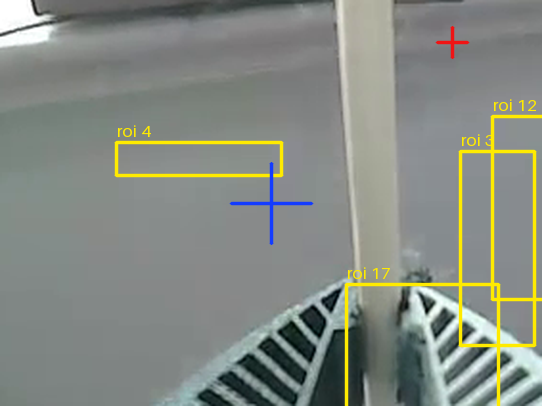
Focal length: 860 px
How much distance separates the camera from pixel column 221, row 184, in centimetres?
43.2

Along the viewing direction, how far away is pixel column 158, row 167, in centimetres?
42.1

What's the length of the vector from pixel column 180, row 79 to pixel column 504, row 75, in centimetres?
17.2

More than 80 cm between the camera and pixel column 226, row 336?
No

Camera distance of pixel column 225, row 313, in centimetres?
46.2

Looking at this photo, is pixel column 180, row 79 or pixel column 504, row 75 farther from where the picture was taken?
pixel column 504, row 75

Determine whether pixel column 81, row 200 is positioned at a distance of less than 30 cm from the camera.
No

